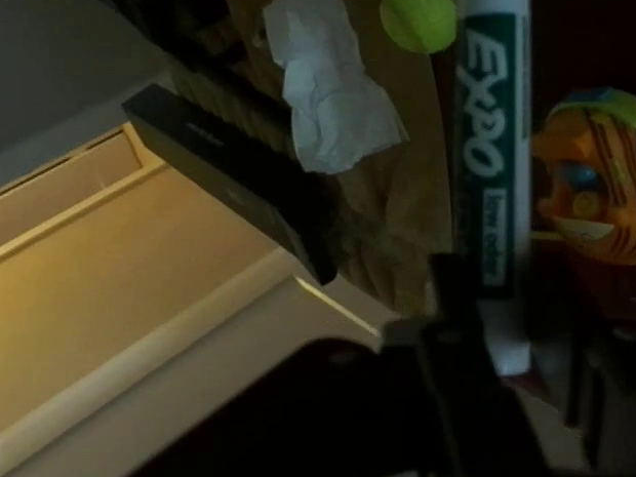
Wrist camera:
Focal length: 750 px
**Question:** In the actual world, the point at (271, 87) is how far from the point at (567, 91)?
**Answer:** 39.6 centimeters

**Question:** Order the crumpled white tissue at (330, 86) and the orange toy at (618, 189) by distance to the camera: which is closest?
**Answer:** the orange toy

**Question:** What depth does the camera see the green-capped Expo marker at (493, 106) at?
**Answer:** 15.5 centimeters

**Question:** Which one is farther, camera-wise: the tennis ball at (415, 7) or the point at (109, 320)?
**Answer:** the point at (109, 320)

